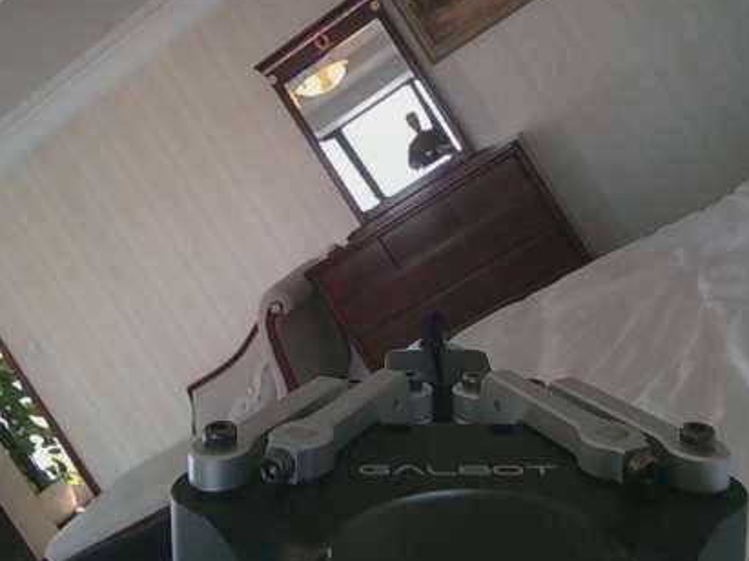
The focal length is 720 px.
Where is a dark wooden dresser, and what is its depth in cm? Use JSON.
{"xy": [482, 237], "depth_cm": 314.7}
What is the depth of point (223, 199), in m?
3.890
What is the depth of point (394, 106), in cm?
361.0
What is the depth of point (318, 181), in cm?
377.1
